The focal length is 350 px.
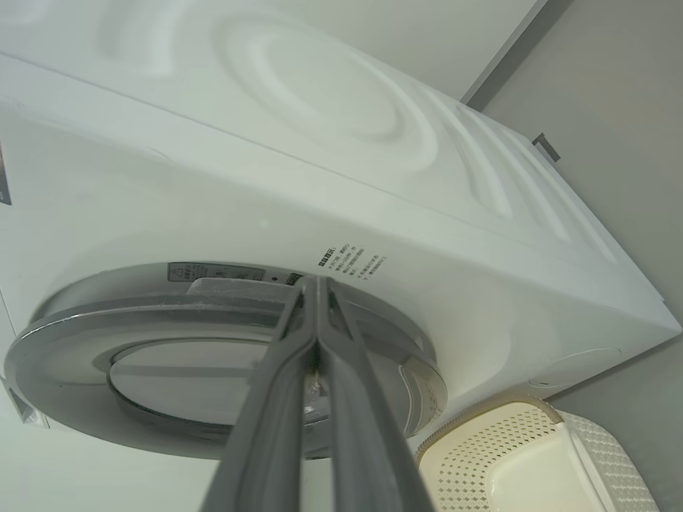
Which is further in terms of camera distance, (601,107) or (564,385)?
(601,107)

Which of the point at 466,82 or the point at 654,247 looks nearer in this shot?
the point at 654,247

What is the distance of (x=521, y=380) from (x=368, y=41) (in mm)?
645

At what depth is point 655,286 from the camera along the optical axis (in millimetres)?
457

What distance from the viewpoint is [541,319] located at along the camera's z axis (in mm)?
327

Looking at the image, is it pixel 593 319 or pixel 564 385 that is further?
pixel 564 385

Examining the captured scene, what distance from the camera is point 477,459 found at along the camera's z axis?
51.2cm

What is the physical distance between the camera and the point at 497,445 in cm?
48.3

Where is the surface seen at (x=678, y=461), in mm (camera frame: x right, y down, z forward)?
(360, 219, 372)

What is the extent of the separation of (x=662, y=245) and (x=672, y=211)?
4.6 cm

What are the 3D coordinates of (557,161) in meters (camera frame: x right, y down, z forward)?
(0.377, -0.165, 0.661)

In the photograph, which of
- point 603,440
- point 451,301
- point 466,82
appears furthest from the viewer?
point 466,82

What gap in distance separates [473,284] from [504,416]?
26.5cm

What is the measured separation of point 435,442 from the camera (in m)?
0.497

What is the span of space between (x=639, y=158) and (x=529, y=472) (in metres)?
0.473

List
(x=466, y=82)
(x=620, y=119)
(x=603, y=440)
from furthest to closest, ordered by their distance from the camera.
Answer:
(x=466, y=82), (x=620, y=119), (x=603, y=440)

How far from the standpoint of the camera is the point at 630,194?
1.738 feet

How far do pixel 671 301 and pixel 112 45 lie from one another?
24.08 inches

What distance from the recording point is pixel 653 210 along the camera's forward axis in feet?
1.623

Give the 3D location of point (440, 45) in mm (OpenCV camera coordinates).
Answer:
(186, -402, 711)

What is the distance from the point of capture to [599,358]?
0.404m

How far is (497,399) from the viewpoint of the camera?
444 mm

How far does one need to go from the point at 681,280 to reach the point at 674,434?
17.8cm
